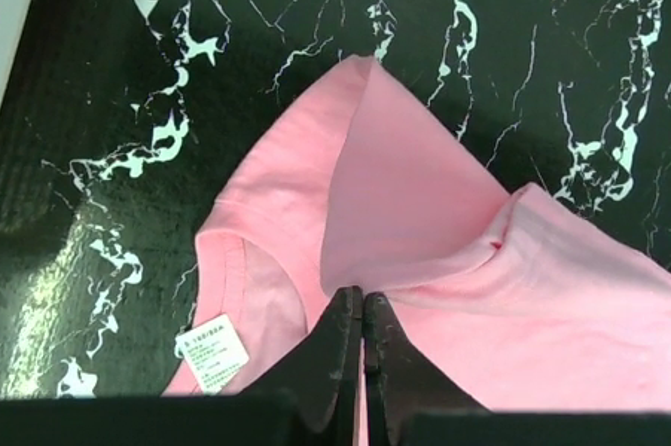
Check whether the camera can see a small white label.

yes

